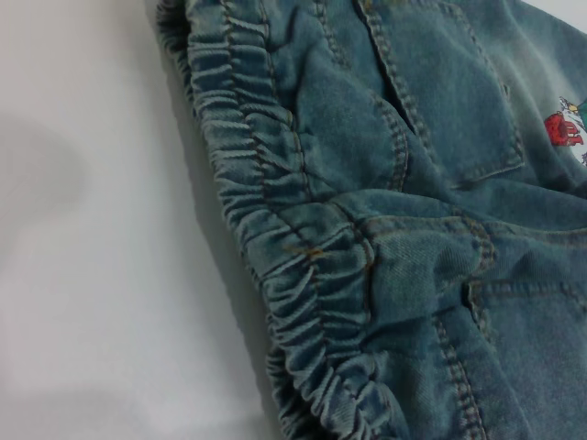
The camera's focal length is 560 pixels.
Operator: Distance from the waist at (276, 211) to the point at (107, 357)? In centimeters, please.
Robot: 10.0cm.
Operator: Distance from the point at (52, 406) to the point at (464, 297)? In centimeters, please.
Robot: 21.4cm.
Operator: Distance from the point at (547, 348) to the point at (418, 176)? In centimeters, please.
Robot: 12.9cm.
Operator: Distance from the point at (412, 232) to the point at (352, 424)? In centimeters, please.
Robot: 9.9cm.
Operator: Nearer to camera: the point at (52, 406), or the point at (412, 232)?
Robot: The point at (52, 406).
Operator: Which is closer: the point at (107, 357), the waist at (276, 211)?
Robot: The point at (107, 357).
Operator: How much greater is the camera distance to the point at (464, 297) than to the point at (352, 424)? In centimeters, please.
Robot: 7.2cm.
